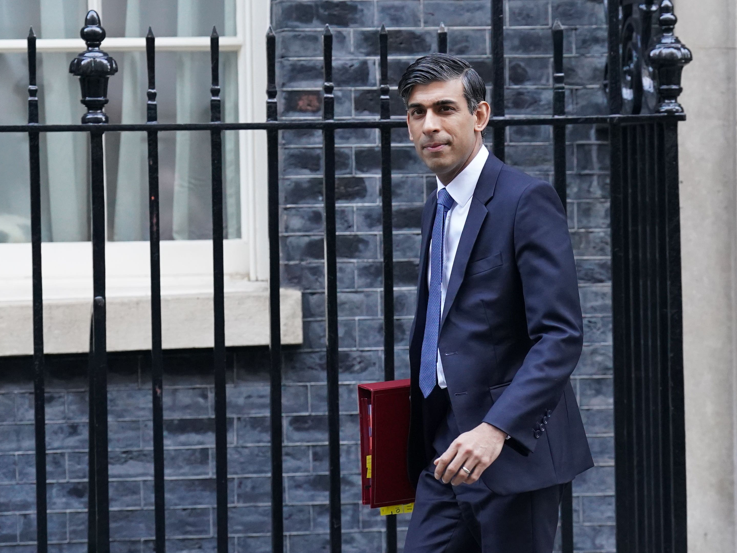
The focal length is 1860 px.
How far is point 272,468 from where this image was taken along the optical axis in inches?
242

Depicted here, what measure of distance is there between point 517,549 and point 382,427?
0.72 meters

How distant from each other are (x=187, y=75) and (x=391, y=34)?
3.62 feet

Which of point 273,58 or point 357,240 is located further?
point 357,240

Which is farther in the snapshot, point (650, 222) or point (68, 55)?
point (68, 55)

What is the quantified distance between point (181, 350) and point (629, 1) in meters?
2.70

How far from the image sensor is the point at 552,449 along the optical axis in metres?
4.68

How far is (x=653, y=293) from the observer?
6.30 meters

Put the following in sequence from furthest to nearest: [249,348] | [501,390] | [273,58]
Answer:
[249,348], [273,58], [501,390]

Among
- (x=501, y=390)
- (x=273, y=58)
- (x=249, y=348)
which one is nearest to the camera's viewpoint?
(x=501, y=390)

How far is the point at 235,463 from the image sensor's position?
28.1ft

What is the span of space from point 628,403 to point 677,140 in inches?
37.4

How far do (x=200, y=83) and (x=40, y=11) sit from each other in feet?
2.73

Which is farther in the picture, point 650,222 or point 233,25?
point 233,25

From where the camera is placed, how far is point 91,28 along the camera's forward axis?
5.97m

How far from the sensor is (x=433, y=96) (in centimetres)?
477

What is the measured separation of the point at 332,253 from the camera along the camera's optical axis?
20.1ft

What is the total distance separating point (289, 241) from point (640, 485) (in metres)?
2.64

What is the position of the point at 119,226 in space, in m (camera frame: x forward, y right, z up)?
(8.99, -1.21, 0.24)

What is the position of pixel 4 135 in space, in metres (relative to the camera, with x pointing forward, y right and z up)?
(8.94, -1.75, 0.68)

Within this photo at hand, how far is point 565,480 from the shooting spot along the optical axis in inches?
186

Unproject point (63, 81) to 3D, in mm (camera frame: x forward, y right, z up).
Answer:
(9066, -1486, 950)

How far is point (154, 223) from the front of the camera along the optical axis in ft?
19.9
